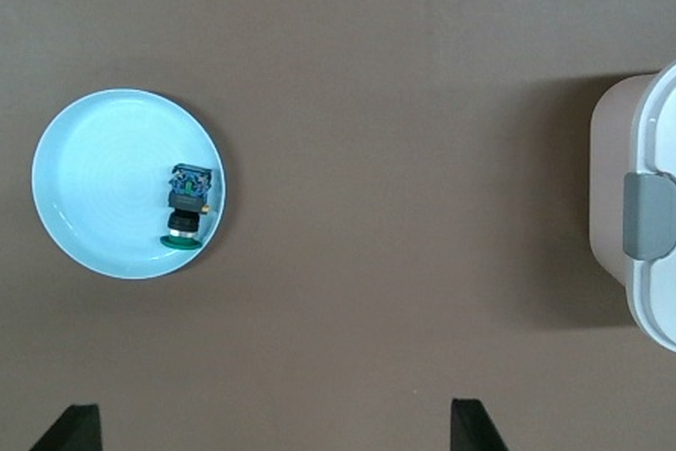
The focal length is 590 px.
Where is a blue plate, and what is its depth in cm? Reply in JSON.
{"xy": [107, 154], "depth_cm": 57.9}
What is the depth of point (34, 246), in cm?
59.9
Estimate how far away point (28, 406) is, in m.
0.633
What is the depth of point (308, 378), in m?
0.625
